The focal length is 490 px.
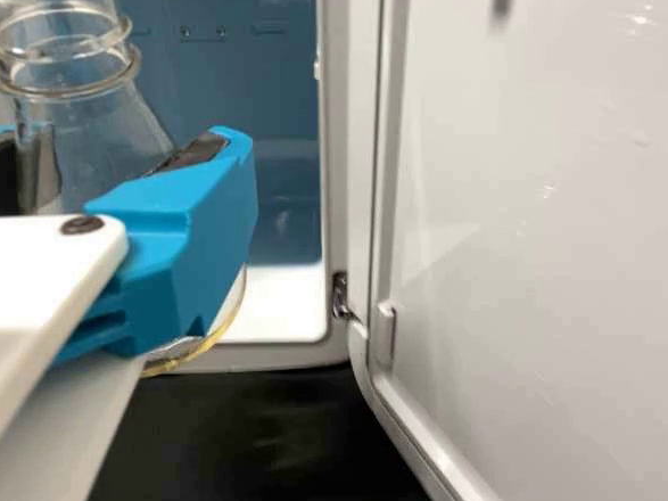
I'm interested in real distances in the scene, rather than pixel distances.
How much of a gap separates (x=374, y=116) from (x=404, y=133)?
1.7cm

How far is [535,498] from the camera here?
0.181 m

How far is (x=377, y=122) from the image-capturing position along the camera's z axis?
0.684 feet

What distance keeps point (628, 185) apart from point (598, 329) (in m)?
0.041

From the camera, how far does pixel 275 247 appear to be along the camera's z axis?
405mm

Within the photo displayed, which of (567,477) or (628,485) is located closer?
(628,485)

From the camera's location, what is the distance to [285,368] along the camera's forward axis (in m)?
0.324

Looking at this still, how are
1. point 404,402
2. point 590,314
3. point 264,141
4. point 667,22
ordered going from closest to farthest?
1. point 667,22
2. point 590,314
3. point 404,402
4. point 264,141

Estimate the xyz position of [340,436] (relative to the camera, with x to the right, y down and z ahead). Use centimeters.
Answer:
(0.4, 10.4, 28.1)

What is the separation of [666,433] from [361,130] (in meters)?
0.158

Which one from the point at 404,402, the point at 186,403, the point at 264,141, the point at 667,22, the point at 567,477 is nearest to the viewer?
the point at 667,22

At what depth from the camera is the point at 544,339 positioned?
158 mm

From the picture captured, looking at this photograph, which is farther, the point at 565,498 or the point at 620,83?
the point at 565,498

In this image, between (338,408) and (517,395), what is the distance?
0.142 meters

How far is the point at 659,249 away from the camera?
118 millimetres

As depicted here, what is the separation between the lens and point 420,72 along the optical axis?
0.602 ft

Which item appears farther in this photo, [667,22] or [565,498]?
[565,498]

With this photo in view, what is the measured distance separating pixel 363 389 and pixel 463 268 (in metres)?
0.130

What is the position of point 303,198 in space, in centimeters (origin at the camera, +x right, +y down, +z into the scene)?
(-3.0, -5.0, 47.9)

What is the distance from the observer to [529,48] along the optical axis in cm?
13.8

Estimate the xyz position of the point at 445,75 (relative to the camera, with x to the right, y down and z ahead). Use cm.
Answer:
(3.8, -6.0, 17.2)

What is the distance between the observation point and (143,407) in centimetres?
30.4

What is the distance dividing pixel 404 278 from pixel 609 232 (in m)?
0.108
